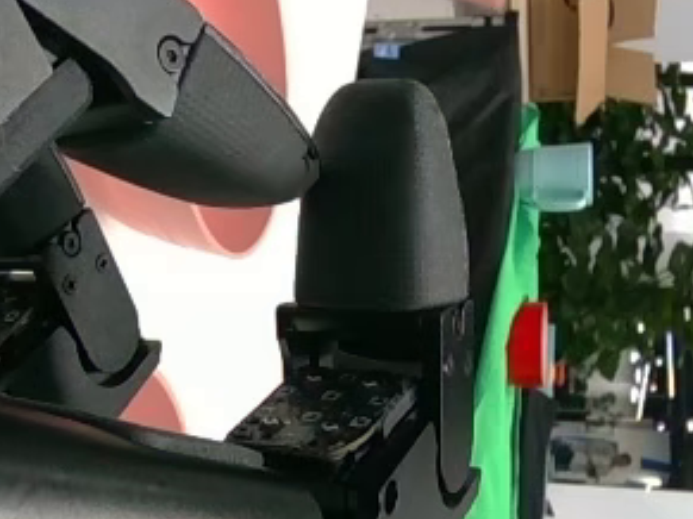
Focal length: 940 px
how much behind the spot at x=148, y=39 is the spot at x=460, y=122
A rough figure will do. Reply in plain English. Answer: The spot at x=460, y=122 sits 1024 mm further back.
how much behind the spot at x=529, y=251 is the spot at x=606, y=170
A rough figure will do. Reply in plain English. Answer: The spot at x=606, y=170 sits 2721 mm further back.
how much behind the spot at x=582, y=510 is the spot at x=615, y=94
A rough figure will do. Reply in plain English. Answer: The spot at x=615, y=94 sits 514 mm further back.
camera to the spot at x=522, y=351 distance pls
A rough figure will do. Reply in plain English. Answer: 1052 mm from the camera.
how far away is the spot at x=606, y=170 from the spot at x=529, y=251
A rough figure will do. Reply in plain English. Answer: 2872 mm or so.
